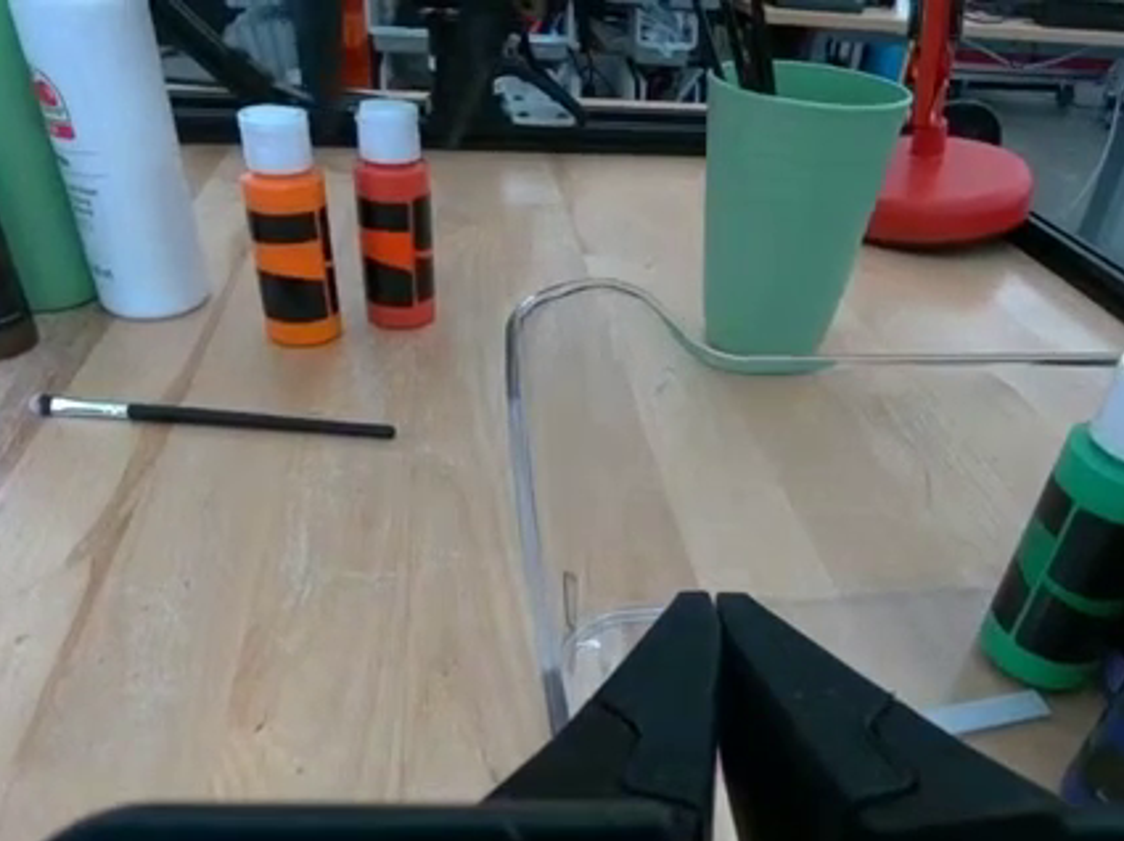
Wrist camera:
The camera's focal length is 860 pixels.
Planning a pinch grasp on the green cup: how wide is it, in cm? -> 7.1
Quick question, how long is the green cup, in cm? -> 12.9
